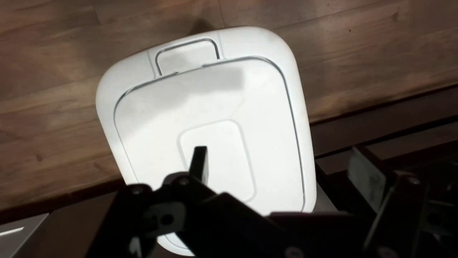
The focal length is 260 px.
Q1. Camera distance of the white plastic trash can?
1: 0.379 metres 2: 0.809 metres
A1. 1

